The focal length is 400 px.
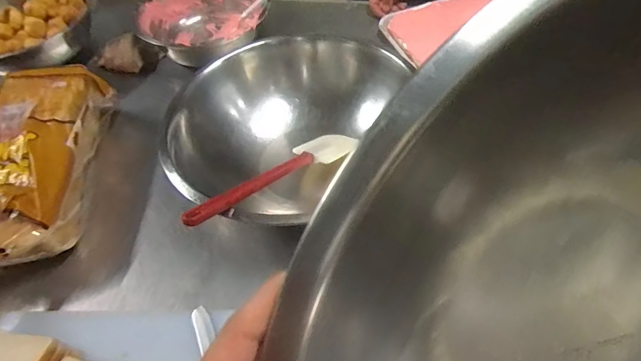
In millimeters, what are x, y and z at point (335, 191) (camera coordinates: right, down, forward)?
(6, 4, 154)

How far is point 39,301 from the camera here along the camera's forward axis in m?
0.593

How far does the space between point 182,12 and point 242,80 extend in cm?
41.1

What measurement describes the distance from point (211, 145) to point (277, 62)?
17.5 centimetres

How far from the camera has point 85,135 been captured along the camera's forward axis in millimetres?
721

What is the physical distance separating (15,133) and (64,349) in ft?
1.183

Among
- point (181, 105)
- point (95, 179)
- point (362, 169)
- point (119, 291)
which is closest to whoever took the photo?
point (362, 169)

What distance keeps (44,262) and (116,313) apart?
14.9 cm

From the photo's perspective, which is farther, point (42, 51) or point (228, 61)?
point (42, 51)

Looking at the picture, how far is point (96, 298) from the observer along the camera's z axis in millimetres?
583

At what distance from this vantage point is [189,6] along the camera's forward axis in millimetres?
988

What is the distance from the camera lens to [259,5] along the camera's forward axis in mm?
892

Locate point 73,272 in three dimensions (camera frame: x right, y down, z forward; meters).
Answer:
(-0.361, 0.136, 0.619)

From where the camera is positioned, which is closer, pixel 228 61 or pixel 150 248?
pixel 150 248

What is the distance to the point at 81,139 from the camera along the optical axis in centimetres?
71.0

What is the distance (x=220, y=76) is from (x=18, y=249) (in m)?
0.375

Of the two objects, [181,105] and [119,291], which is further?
[181,105]

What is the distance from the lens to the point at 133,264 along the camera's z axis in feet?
2.007

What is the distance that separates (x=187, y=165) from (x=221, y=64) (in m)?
0.176

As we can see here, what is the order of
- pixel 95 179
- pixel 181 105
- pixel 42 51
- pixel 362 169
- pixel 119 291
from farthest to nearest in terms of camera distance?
pixel 42 51 → pixel 95 179 → pixel 181 105 → pixel 119 291 → pixel 362 169

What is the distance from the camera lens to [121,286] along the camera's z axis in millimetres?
592

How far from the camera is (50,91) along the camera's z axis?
0.697m

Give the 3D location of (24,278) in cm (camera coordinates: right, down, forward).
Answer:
(-42.5, 14.3, 61.3)
